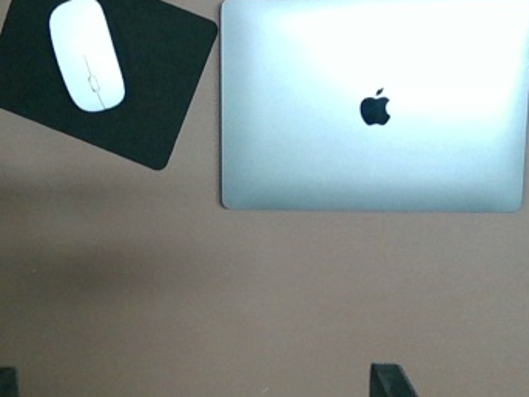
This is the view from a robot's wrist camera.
From the viewpoint of this photo, the laptop at pixel (381, 105) is 59.2 cm away.
The width across the white mouse at pixel (77, 22) works out to 5.6 cm.
Measured end to end, the white mouse at pixel (77, 22) is approximately 11.2 cm.
